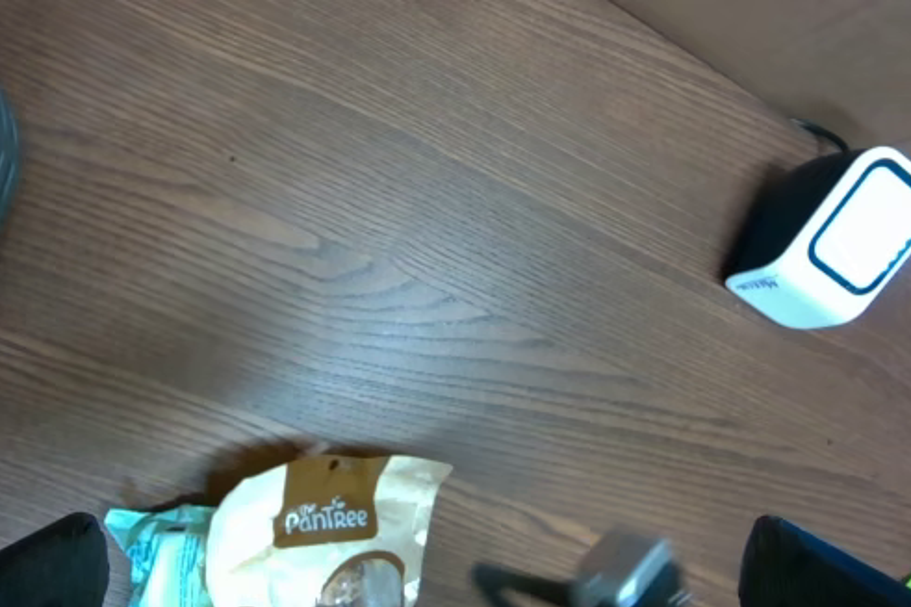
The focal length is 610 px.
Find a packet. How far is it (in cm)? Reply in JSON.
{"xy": [320, 526], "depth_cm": 37.8}
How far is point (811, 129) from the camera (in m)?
0.508
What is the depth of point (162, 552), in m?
0.336
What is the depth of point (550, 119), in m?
0.443
